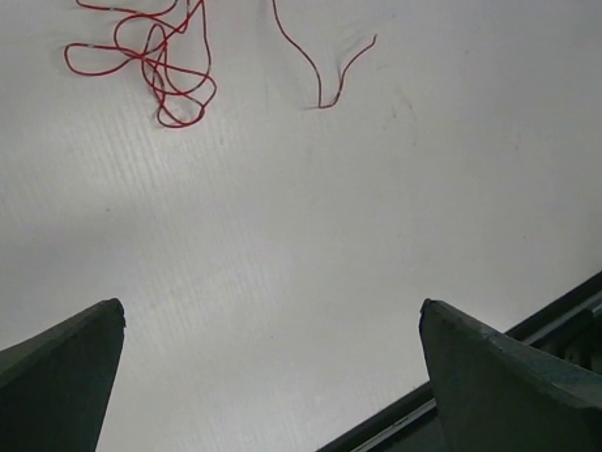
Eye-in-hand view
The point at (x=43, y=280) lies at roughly 28.3 centimetres from the camera.
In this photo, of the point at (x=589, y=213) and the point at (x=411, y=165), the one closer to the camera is the point at (x=411, y=165).
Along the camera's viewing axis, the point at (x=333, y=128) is 36.4 centimetres out.
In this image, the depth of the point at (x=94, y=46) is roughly 27.9 centimetres.
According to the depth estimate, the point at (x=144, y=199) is 30.5 centimetres from the camera.
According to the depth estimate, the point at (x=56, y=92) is 27.3 centimetres from the camera.
